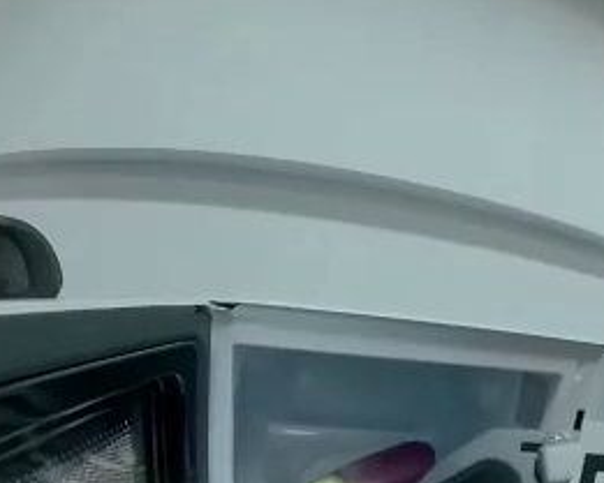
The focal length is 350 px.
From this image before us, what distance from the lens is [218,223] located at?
142.0 cm

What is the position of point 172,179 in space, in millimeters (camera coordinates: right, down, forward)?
(-512, -258, 1448)

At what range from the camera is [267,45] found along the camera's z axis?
1397 mm

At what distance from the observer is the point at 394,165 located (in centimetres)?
132.4

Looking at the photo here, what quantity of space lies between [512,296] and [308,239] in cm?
92.3

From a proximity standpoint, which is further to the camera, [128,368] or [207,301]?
[207,301]

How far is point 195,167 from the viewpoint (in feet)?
4.758

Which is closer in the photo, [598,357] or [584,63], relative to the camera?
[598,357]

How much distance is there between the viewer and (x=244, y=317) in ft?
0.854

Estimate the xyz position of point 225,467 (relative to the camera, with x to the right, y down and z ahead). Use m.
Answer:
(-0.071, 0.181, 0.251)

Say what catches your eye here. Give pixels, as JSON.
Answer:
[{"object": "eggplant", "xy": [382, 467]}]

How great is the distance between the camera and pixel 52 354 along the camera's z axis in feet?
0.382

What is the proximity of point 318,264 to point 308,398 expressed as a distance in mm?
898

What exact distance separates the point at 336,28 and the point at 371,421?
57.81 inches

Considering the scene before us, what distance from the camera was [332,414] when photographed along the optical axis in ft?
1.648

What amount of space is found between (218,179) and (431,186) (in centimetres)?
81.8

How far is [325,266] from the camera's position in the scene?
138.9 cm
